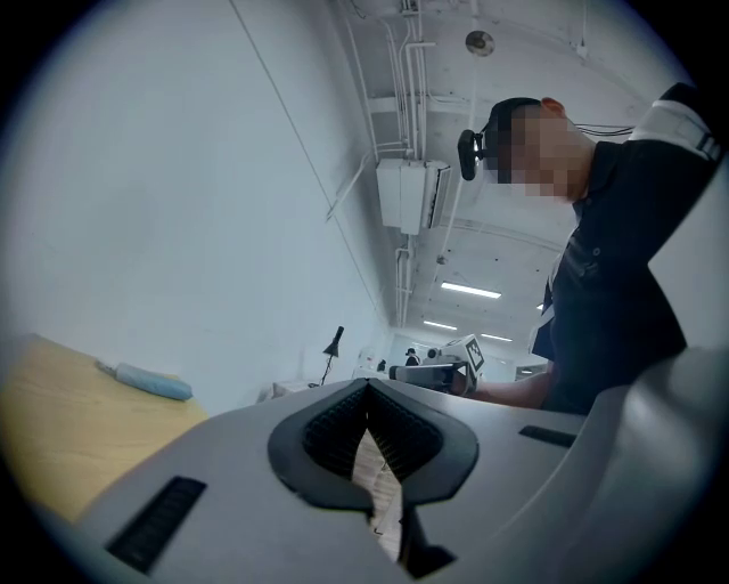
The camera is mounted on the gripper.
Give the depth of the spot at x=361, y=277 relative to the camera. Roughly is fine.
about 251 centimetres

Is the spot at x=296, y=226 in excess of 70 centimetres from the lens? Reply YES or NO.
YES

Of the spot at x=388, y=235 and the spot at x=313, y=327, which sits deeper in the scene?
the spot at x=388, y=235

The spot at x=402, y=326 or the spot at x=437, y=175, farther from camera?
the spot at x=402, y=326

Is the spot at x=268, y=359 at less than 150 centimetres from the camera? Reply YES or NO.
YES

